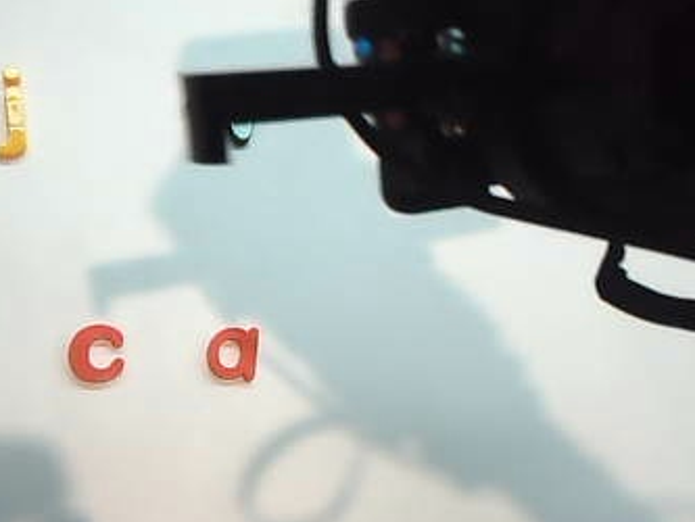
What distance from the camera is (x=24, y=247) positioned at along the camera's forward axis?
407 mm

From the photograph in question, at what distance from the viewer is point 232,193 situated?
0.44 m

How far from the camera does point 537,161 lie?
187 mm

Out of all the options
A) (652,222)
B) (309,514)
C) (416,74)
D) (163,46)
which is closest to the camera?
(652,222)

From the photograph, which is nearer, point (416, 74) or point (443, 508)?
point (416, 74)

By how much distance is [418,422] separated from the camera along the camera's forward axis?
426 millimetres

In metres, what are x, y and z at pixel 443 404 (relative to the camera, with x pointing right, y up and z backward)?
(0.044, -0.065, -0.432)

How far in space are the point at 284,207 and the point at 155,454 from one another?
0.408ft

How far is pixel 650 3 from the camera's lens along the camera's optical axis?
0.15 m

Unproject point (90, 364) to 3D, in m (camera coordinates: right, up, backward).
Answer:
(-0.107, -0.043, -0.398)

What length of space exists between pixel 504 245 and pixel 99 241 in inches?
7.51

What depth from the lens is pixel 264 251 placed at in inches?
17.01

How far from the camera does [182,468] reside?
0.40 meters

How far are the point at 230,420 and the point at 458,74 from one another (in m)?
0.25

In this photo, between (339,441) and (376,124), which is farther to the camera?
(339,441)

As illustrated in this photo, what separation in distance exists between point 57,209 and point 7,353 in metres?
0.07

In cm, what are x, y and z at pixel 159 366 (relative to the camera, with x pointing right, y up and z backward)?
(-8.0, -4.5, -40.6)

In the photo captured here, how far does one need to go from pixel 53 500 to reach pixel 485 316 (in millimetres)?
206

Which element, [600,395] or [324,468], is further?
[600,395]

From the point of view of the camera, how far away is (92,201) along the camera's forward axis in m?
0.42

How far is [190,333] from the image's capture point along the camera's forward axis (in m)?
0.41

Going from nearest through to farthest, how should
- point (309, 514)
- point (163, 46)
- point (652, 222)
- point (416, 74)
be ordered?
point (652, 222), point (416, 74), point (309, 514), point (163, 46)

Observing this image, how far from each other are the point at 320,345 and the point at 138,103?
5.51 inches
